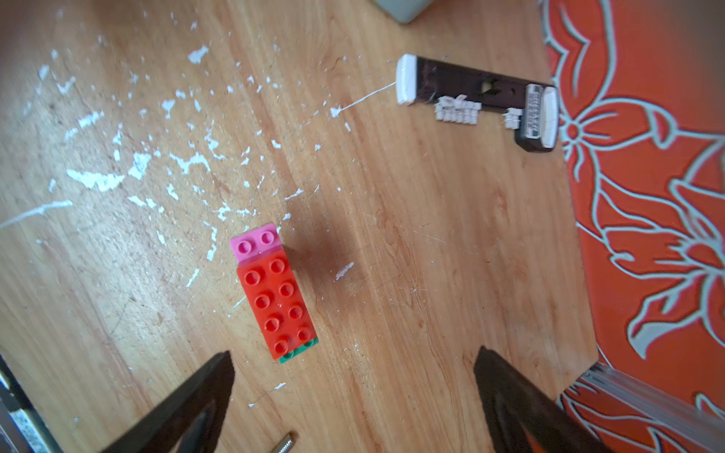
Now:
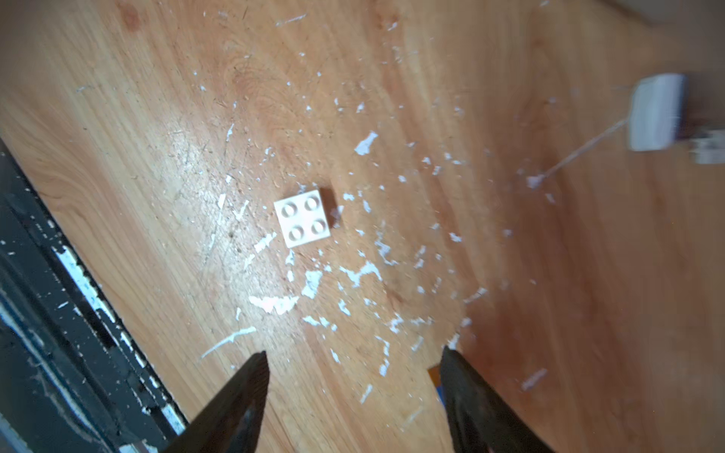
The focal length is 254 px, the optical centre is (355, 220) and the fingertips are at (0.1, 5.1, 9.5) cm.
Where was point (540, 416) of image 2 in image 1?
[351, 303]
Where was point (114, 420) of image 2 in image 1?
out of view
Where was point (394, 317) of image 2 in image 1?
[221, 206]
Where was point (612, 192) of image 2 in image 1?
[390, 130]
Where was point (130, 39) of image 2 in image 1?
out of view
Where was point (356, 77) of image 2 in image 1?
[191, 2]
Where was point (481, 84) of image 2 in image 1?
[293, 34]
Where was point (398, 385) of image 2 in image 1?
[226, 270]
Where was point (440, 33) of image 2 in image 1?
out of view
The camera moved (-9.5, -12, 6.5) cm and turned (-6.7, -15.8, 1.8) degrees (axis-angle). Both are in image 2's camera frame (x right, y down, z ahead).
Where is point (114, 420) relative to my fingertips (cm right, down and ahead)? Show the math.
Match in image 1: out of view, so can't triangulate
Depth by eye ≈ 21.4 cm
Right of the camera ≈ -20.3 cm
Down from the camera ≈ 15.7 cm
Offset = (right, down, depth) - fingertips = (-20.3, 15.7, 21.4) - (0.1, 5.1, 9.5) = (-20.4, 10.6, 11.9) cm
If I closed now, would that point be between the fingertips? no
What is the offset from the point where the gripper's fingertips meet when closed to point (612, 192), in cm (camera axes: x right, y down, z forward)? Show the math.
Match in image 1: (390, 130)
Lens distortion: small
With the camera's turn undone = (390, 130) rotated by (6.7, 15.8, -1.8) degrees = (467, 83)
Shift in x = 467 - 612 = -145 px
Pixels from centre = 467 - 355 = 112 px
Depth = (focal length * move right - pixels from centre * move ahead) / shift = (254 * (-9.5) - 112 * 6.5) / (-145) = (-2413 - 728) / (-145) = -3141 / (-145) = 21.7 cm
Right of the camera ≈ 22.1 cm
Down from the camera ≈ -2.2 cm
Offset = (right, down, depth) - fingertips = (22.1, -2.2, 21.7) - (0.1, 5.1, 9.5) = (22.0, -7.3, 12.2) cm
If I closed now, would that point be between the fingertips? no
